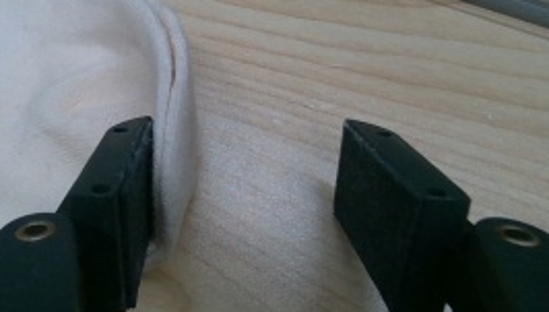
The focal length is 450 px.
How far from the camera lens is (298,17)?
141mm

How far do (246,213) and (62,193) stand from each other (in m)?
0.043

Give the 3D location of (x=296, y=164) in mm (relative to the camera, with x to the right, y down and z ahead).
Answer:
(5, 2, 116)

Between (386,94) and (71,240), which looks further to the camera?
(386,94)

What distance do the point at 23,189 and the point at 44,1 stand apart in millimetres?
59

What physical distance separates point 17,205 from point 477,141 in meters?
0.113

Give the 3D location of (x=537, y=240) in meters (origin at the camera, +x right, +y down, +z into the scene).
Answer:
(0.037, 0.012, 0.070)

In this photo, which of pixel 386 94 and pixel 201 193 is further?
pixel 386 94

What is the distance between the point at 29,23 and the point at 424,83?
112mm

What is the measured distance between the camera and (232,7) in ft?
0.464

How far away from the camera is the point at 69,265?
0.182 feet

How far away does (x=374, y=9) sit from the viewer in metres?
0.145

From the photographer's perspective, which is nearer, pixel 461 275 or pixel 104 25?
pixel 461 275

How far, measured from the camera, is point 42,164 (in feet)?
0.309

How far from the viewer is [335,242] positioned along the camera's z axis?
0.353 ft

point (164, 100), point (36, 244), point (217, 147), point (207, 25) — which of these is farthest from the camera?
point (207, 25)

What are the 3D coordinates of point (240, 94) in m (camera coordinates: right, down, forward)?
(-0.010, -0.017, 0.125)

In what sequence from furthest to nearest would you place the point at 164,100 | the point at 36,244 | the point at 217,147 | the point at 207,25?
the point at 207,25 > the point at 217,147 > the point at 164,100 > the point at 36,244

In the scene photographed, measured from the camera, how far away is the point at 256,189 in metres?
0.112

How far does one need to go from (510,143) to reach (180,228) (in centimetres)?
8.7

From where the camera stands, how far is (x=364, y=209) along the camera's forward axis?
87mm

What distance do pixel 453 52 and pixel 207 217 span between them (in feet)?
0.287

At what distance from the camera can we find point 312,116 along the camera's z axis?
0.406ft
